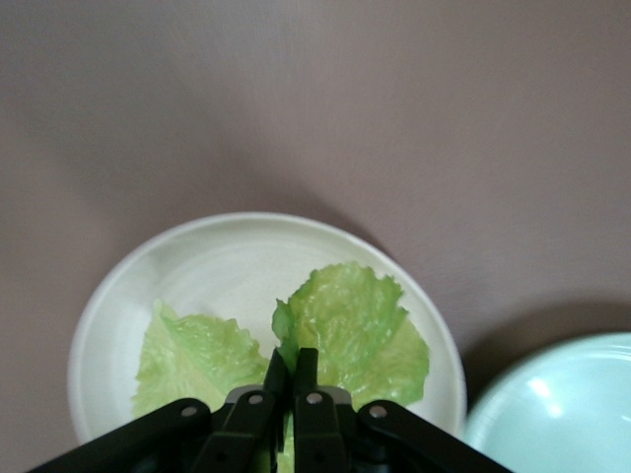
1. The point at (319, 62) and the point at (245, 350): distance? I need it in mm. Number only.
156
2. How far does the beige plate at (218, 251) lie from the point of view of this shot? I need it in mm. Number only.
212
3. Does the lettuce at (359, 325) lie farther from the camera than the point at (88, 391)?
No.
4. The point at (479, 17) further away than the point at (379, 389)?
Yes.
5. quick q: the point at (110, 116) under 510 mm from the cam?
Yes.
6. How long would a straight line from the beige plate at (218, 251) to the lettuce at (359, 325) be? I need it in mm. Number only.
96
